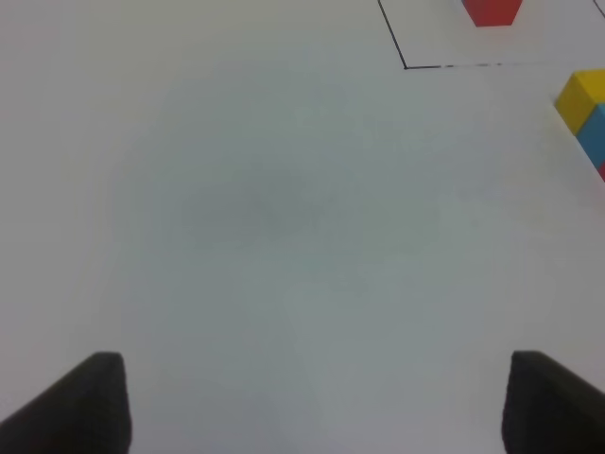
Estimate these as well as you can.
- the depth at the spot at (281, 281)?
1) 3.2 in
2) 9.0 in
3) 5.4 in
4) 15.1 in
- 4
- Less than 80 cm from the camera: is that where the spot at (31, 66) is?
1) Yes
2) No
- 1
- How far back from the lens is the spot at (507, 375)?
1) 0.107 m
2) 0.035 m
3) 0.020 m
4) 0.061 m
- 1
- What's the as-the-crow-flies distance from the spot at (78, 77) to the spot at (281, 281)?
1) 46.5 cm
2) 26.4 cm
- 2
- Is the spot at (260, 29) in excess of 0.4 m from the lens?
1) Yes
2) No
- 1
